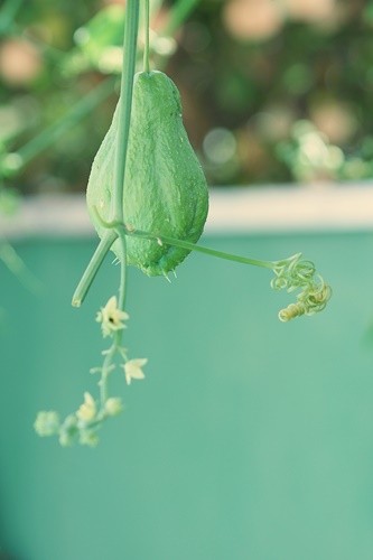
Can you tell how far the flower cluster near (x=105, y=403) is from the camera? 816 millimeters.
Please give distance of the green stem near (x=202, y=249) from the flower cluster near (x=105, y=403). 88 millimeters.
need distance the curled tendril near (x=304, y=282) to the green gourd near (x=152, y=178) 95 millimeters.
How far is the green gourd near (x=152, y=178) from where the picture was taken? 787 millimeters.
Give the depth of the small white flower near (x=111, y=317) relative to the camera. 801 millimeters.
